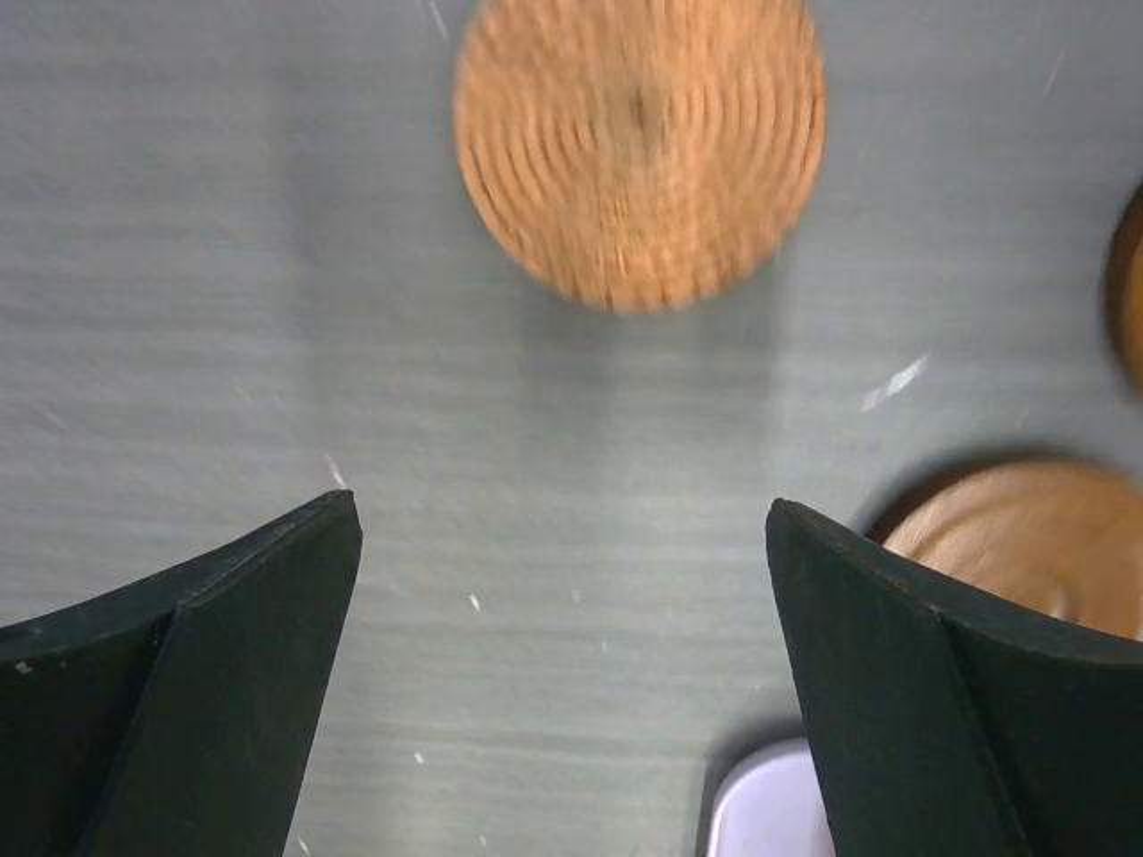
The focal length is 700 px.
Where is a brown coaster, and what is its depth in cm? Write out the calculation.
Location: (640, 138)
Edge pixels: (458, 156), (820, 156)
Apparent size = 820 − 458 = 362 px
Actual size ≈ 10.7 cm
Depth = focal length × actual size ÷ apparent size = 700 × 10.7 ÷ 362 = 20.7 cm
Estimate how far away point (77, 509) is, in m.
0.253
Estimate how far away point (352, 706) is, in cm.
26.8
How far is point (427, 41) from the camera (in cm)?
20.5
